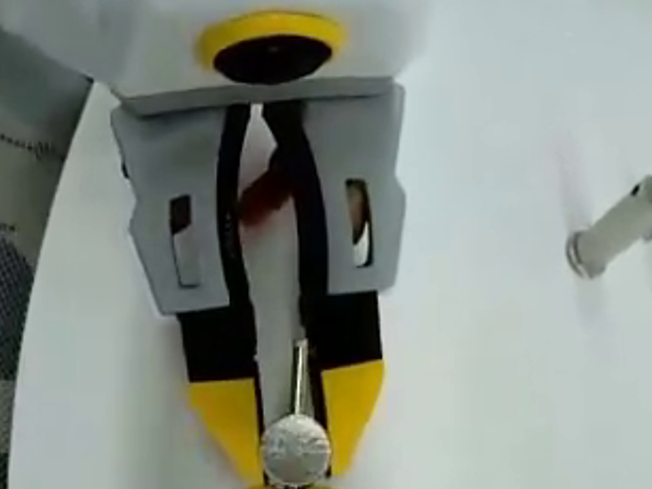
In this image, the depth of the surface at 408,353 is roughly 0.18 m.
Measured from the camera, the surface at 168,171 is 0.12 m away.
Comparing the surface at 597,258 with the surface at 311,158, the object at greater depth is the surface at 597,258.
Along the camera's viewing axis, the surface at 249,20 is 0.07 m out.
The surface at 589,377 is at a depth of 0.18 m.
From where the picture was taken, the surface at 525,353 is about 0.19 m away.
